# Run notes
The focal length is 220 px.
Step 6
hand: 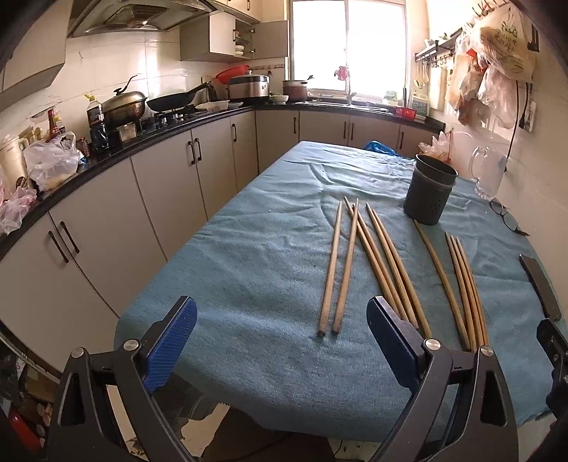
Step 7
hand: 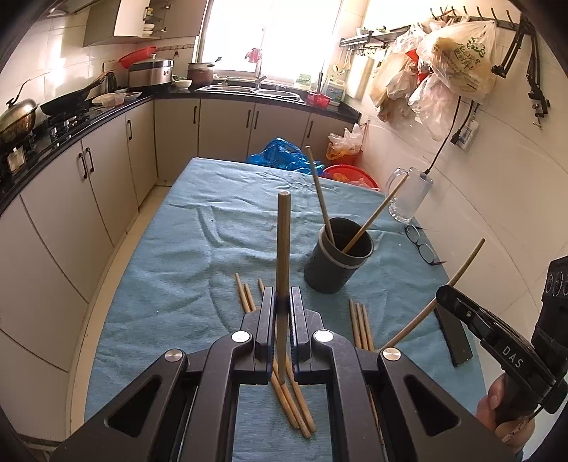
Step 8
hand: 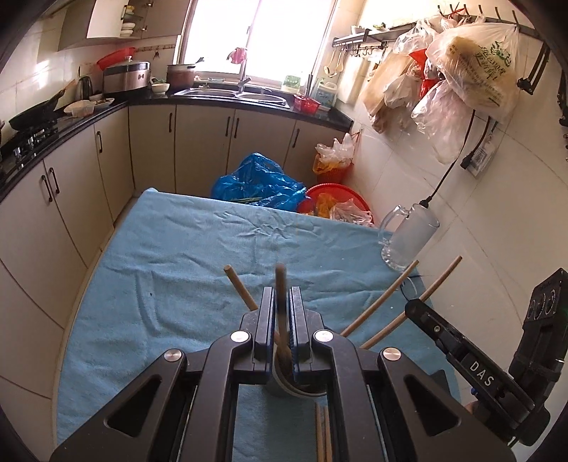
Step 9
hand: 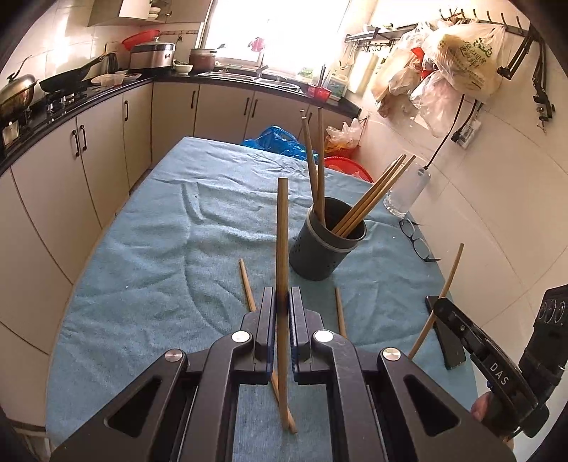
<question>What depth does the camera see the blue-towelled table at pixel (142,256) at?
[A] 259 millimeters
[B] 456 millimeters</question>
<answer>[A] 259 millimeters</answer>
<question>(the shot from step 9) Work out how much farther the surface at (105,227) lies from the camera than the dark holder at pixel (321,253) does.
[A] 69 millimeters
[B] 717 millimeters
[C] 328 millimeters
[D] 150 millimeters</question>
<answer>[B] 717 millimeters</answer>
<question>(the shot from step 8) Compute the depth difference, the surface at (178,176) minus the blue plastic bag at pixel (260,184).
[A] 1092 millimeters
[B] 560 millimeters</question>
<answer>[B] 560 millimeters</answer>
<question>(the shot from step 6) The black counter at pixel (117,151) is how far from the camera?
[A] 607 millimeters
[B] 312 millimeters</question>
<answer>[A] 607 millimeters</answer>
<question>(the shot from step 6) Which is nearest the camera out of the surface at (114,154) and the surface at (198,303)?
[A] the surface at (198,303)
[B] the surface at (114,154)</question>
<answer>[A] the surface at (198,303)</answer>
